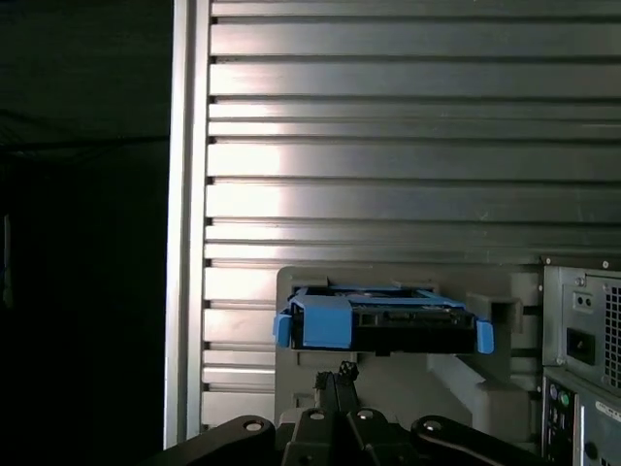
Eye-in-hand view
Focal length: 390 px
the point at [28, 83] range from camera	122.4 centimeters
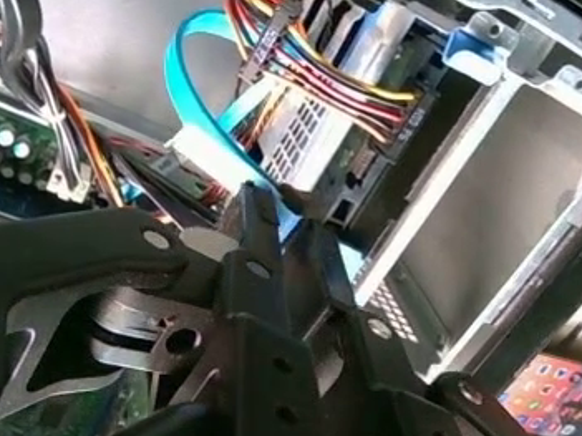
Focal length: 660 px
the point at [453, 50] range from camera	19.8 centimeters
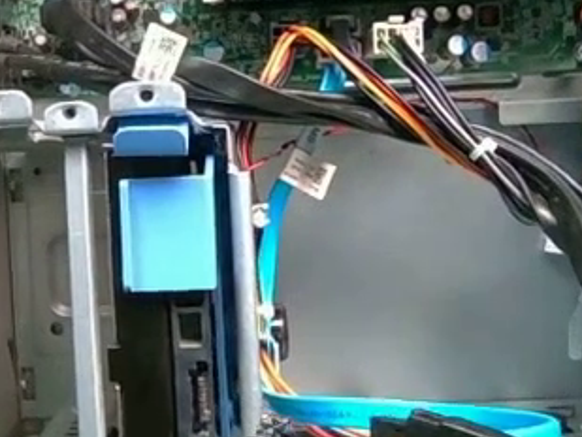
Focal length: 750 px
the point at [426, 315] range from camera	33.9 centimeters
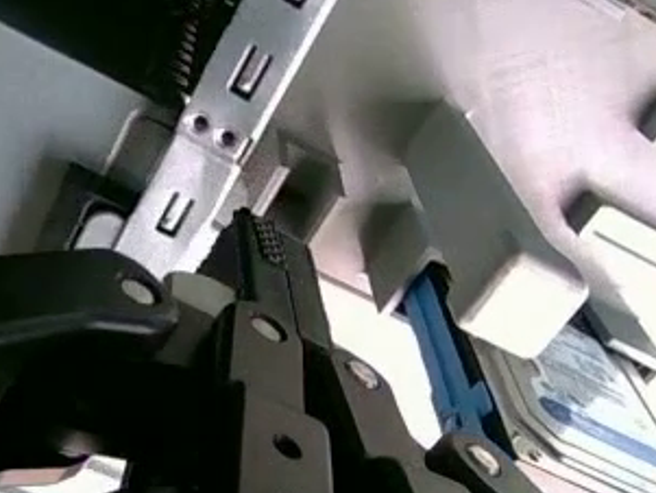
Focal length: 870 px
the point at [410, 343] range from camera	42.7 centimeters
